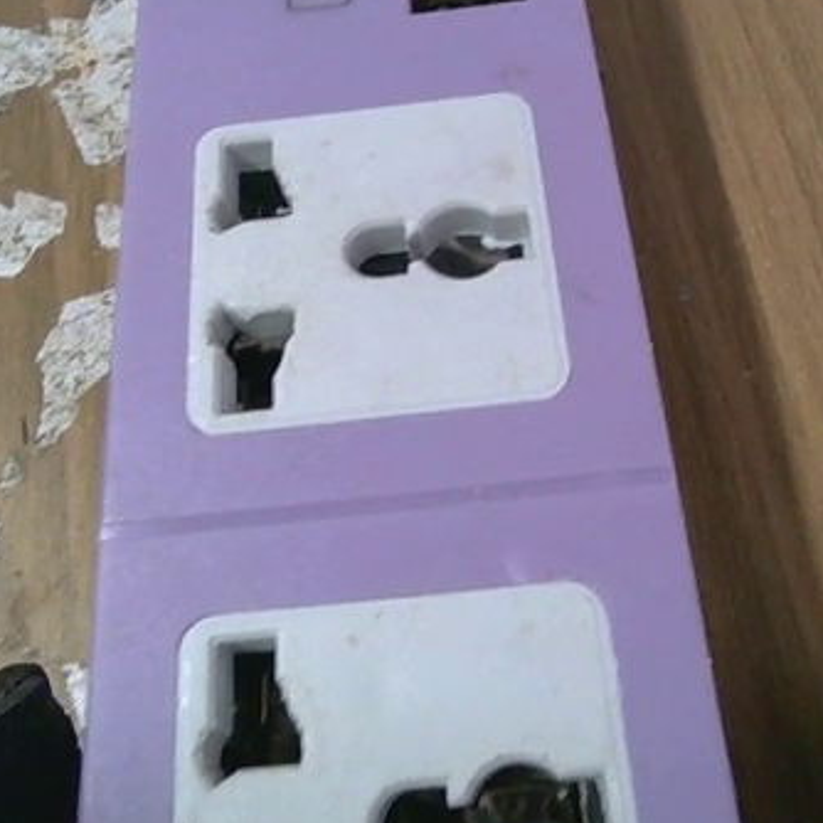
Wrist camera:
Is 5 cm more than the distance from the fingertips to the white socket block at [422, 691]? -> Yes
